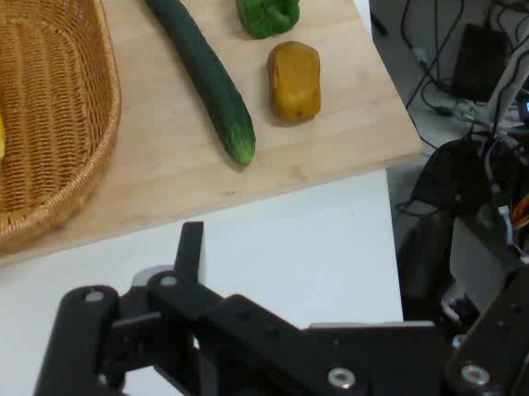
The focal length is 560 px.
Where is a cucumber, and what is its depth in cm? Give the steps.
Location: (222, 98)
Edge pixels: (182, 60), (209, 45)
Apparent size = √((209 - 182)² + (60 - 45)²) = 31 px
Physical size ≈ 3.4 cm
Depth = focal length · physical size / apparent size = 560 · 3.4 / 31 = 61.4 cm
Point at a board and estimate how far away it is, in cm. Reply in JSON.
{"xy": [173, 172], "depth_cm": 57.6}
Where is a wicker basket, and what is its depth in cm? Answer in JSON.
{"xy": [28, 8], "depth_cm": 68.2}
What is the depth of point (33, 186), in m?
0.57
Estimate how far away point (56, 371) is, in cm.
10.2
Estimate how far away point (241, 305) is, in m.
0.12
